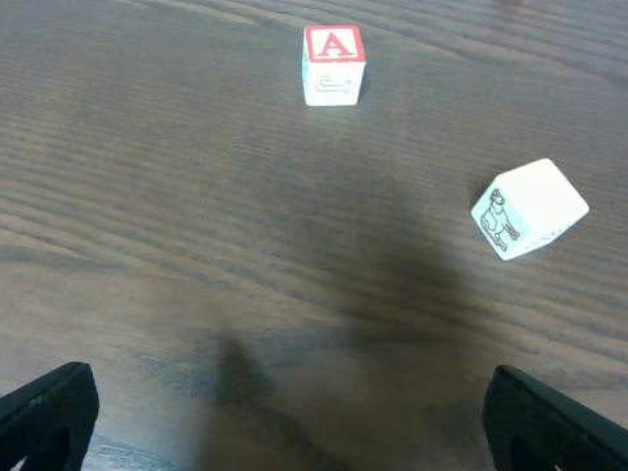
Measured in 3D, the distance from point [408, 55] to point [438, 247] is 0.135 metres.
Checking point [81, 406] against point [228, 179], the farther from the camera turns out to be point [228, 179].
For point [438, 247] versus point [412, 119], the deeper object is point [412, 119].
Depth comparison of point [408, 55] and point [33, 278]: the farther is point [408, 55].
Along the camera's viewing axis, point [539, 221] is 0.181 metres out.
